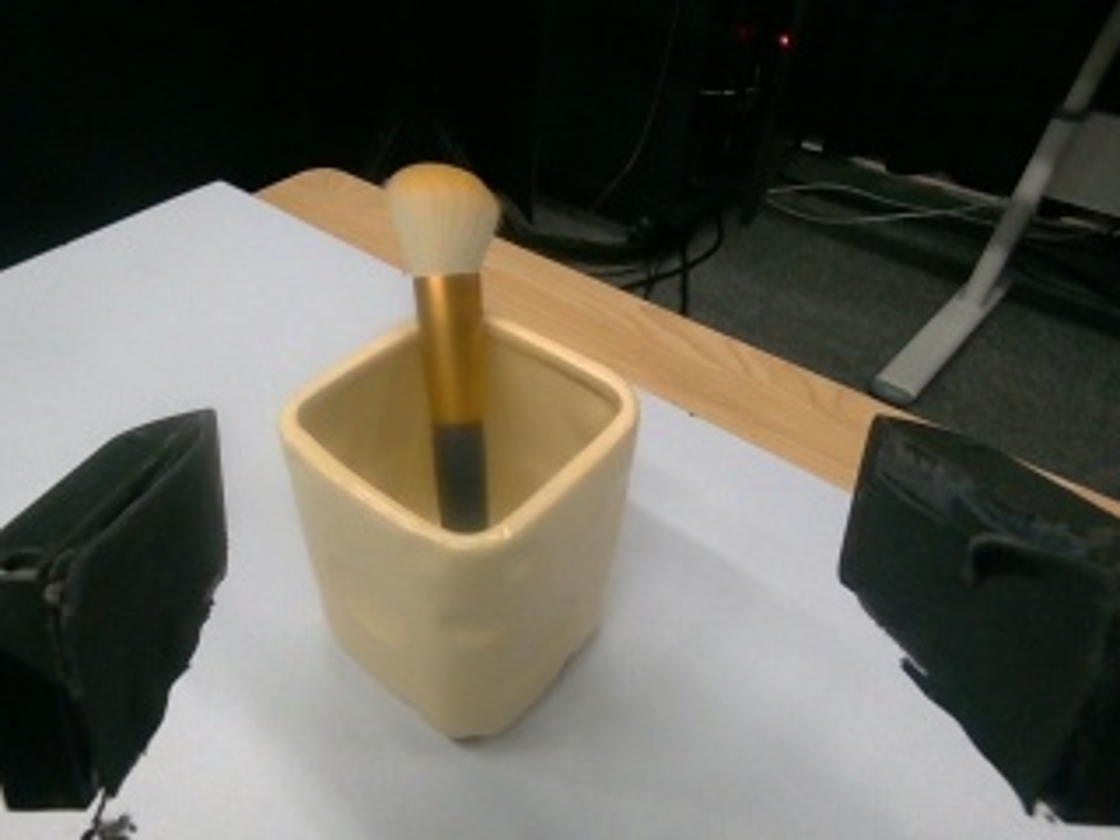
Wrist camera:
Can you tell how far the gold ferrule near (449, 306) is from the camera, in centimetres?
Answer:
Roughly 23.0 cm.
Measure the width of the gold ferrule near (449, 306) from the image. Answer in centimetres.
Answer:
Around 1.9 cm, I'd say.
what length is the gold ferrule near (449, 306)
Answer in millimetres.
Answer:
43 mm.
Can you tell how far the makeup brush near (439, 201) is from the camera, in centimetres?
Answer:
Maybe 21.9 cm.
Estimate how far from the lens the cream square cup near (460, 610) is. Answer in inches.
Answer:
It's about 7.6 in away.
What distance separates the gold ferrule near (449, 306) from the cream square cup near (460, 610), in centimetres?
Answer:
Somewhere around 9.0 cm.
